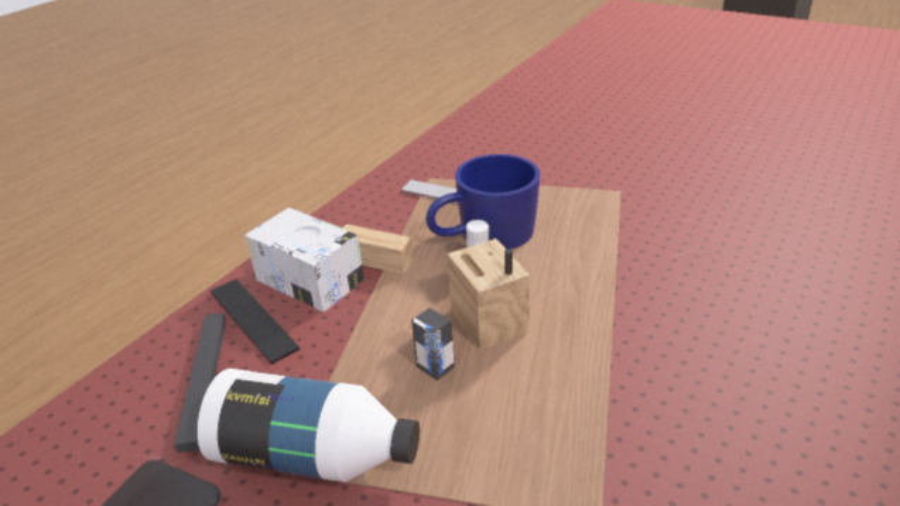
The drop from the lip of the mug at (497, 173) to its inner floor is 6.8 cm.
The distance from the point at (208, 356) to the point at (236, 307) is 7.4 cm.
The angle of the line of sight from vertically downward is 55°.
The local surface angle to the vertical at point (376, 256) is 0°.
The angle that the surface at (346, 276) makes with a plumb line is 0°.
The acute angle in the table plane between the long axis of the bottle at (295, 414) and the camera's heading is 75°.
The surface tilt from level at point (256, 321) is 0°.
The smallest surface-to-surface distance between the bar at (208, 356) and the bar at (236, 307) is 0.5 cm.
